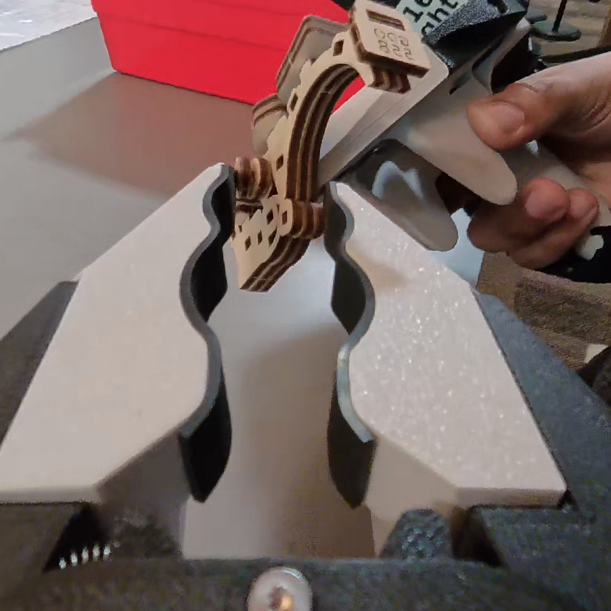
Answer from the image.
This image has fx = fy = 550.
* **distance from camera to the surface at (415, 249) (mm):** 104
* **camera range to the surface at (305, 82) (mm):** 128
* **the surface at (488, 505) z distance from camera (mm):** 67
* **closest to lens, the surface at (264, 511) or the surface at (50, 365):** surface at (50, 365)
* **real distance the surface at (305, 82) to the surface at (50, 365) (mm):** 88
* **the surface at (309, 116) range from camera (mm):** 130
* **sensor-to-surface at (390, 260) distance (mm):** 101
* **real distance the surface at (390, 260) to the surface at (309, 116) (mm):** 50
